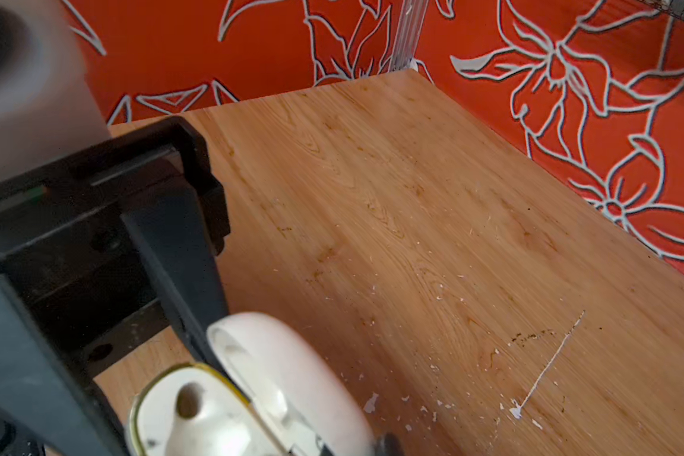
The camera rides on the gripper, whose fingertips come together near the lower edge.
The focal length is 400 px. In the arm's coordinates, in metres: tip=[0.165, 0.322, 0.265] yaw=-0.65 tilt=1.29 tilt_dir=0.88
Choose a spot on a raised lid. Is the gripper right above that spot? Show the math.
Raised lid: pixel (291, 376)
Going straight down, the gripper lands at: (356, 455)
Error right in the picture ≈ -0.016 m
Error up in the picture ≈ 0.009 m
Picture right, in the arm's axes = (cos(yaw), sin(yaw)) = (cos(-0.65), sin(-0.65)) = (0.796, -0.605)
Picture up, in the arm's axes = (-sin(yaw), cos(yaw)) = (0.605, 0.796)
Move = error right × picture right + error up × picture up = -0.016 × (0.796, -0.605) + 0.009 × (0.605, 0.796) = (-0.007, 0.017) m
New position = tip + move = (0.165, 0.322) + (-0.007, 0.017) = (0.158, 0.339) m
Distance to move = √((-0.007)² + 0.017²) = 0.018 m
Lined up (within 0.02 m)? 0.018 < 0.02, so yes
